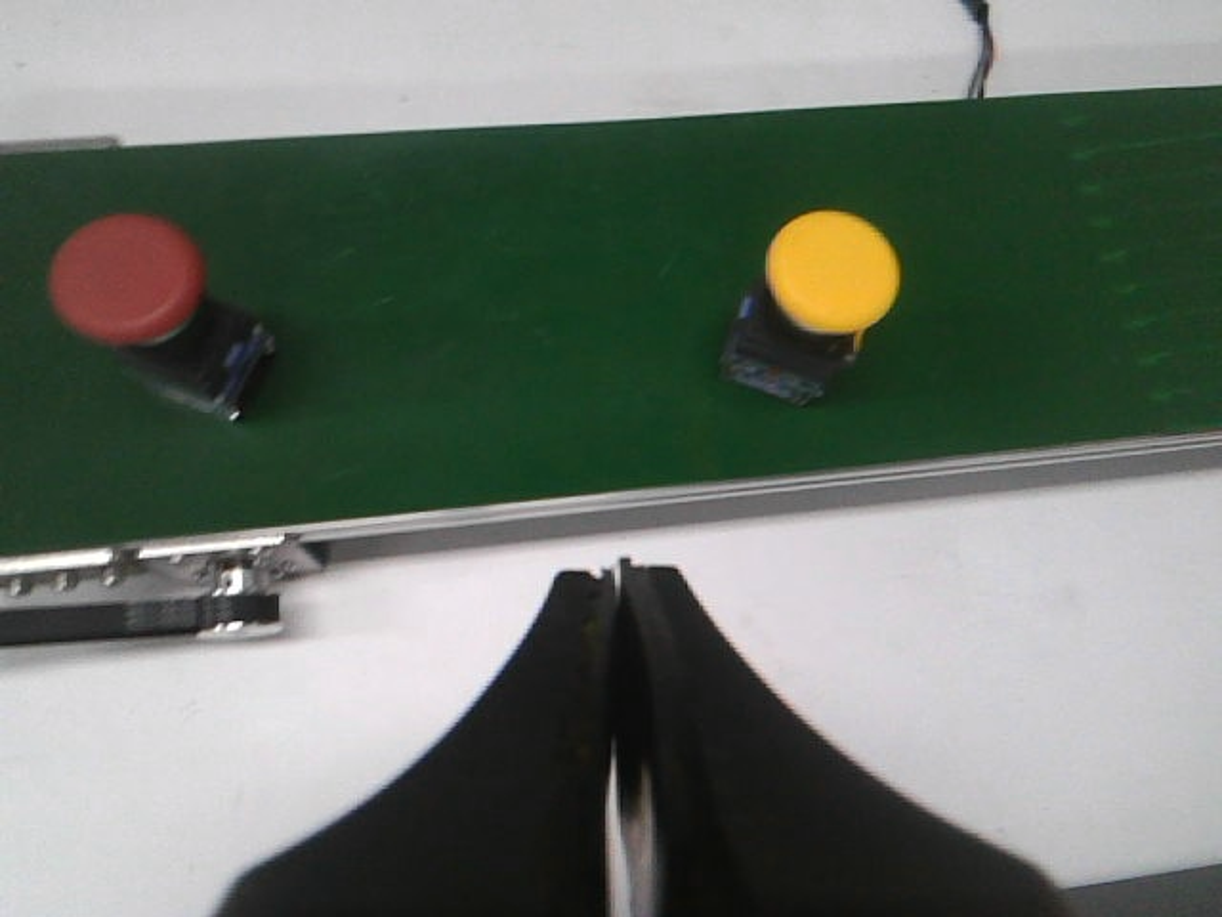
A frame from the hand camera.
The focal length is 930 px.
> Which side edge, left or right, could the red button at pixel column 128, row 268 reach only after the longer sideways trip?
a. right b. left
a
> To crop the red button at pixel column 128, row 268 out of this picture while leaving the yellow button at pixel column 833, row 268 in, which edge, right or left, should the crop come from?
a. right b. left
b
